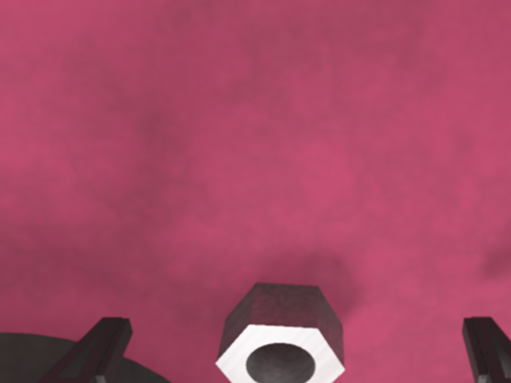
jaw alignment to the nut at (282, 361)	left by 0.4 cm / down by 1.6 cm
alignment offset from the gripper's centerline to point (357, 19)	right by 1.3 cm / up by 6.9 cm
